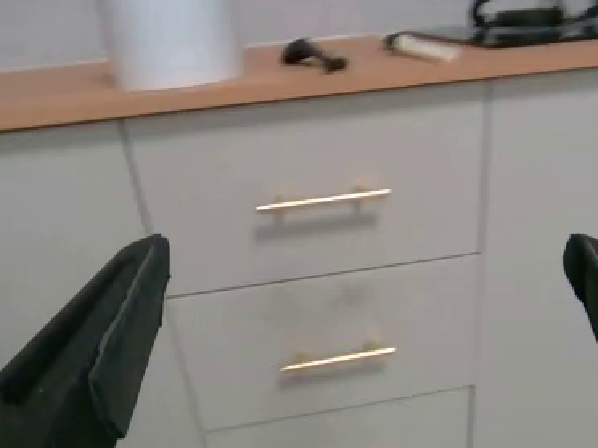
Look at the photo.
For my lab report, what is the width of the drawer near (x=393, y=140)? Measure in mm.
Answer: About 222mm across.
Need to know how long the drawer near (x=393, y=140) is before moving on. Measure in mm.
Answer: 407mm end to end.
i need the depth for the drawer near (x=393, y=140)
Measure in mm.
Answer: Close to 631mm.
